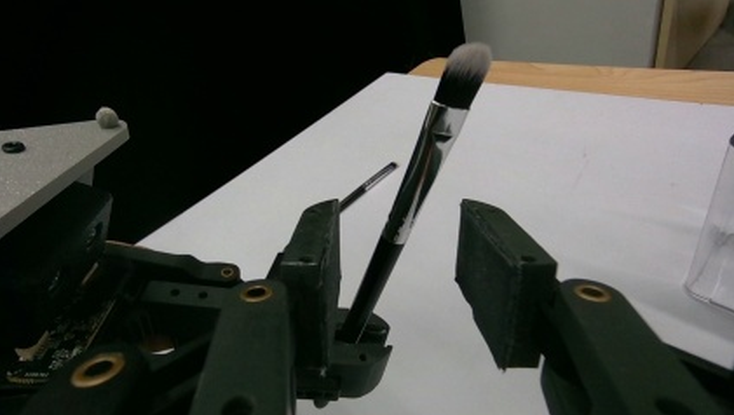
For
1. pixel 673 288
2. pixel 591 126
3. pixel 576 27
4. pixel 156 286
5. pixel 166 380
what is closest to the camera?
pixel 166 380

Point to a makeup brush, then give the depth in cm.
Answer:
[426, 159], 9.1 cm

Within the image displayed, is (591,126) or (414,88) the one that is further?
(414,88)

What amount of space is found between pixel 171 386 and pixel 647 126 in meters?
0.39

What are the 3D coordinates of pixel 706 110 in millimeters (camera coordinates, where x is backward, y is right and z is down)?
(-311, 281, -80)

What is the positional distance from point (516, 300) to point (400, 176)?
31.7 centimetres

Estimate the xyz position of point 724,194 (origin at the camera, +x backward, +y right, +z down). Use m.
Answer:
(-0.166, 0.157, -0.006)

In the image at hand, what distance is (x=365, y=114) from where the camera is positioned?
20.49 inches

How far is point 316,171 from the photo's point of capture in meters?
0.45

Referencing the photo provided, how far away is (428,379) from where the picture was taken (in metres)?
0.23

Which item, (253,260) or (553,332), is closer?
(553,332)

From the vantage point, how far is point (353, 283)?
301 mm

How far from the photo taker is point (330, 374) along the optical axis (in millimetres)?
130

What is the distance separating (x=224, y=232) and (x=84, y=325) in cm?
30.4

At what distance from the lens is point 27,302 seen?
0.328 feet

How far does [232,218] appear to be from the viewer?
0.43 meters

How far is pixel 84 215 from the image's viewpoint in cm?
10.9

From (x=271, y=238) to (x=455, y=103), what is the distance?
1.063ft
